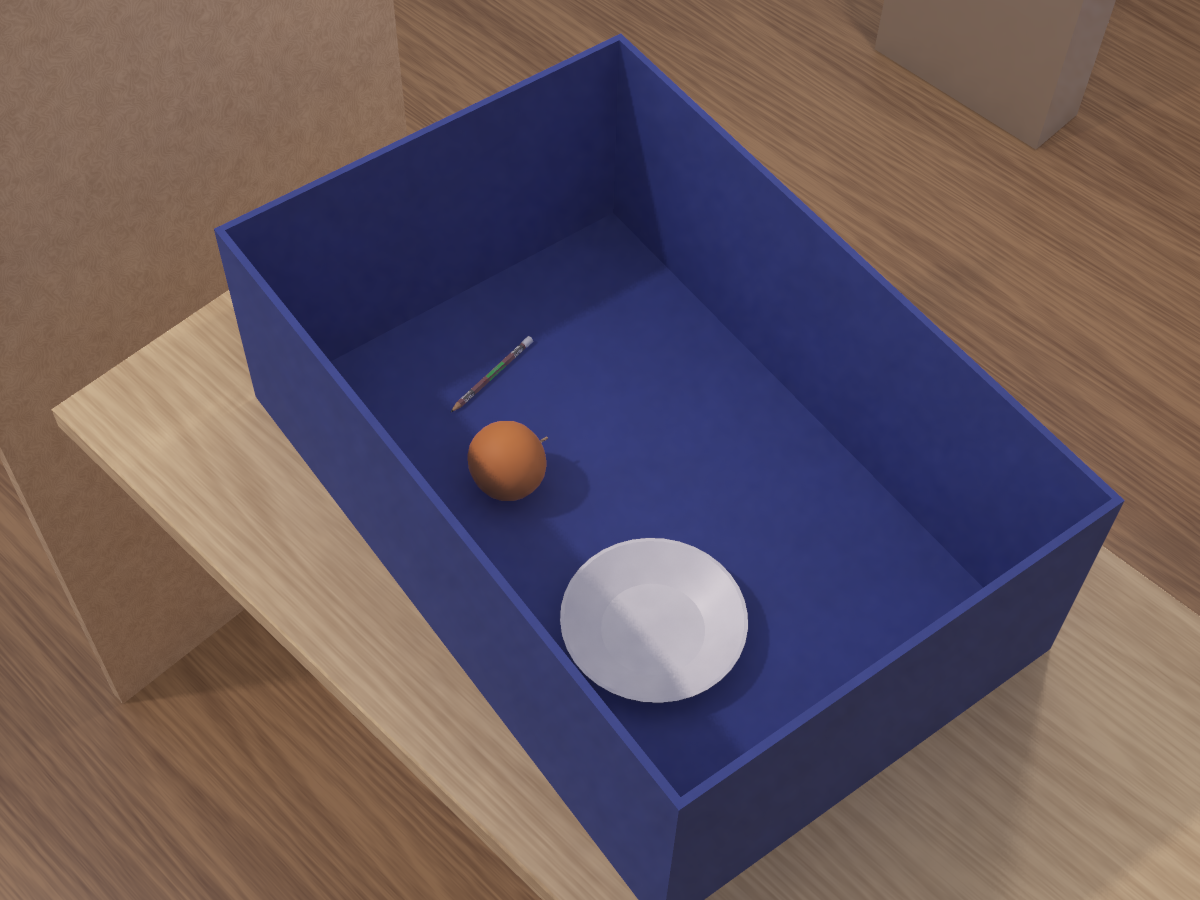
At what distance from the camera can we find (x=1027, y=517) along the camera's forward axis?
1285 millimetres

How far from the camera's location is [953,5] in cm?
277.0

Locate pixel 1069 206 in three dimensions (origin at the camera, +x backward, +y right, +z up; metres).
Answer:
(-2.760, 0.777, 0.403)

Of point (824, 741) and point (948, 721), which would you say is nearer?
point (824, 741)

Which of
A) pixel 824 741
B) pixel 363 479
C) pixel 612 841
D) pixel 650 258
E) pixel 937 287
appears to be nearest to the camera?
pixel 824 741

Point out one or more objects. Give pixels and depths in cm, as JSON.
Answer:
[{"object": "plate", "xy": [654, 620], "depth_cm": 136.3}]

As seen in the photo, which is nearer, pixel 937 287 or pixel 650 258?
pixel 650 258

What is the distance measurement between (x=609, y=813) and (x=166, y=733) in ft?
3.804

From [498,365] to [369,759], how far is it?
2.758 ft

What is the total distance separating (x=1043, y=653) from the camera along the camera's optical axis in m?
1.358

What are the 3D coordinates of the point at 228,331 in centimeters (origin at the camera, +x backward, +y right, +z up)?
(-153.9, -34.3, 10.9)

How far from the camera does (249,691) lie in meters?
2.221

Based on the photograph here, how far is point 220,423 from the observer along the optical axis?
1.479m

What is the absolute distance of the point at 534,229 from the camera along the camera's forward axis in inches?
61.75

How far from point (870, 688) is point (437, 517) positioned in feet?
1.059

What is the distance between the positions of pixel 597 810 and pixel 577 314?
0.520 meters

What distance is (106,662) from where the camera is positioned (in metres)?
2.118

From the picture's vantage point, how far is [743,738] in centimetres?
130.8
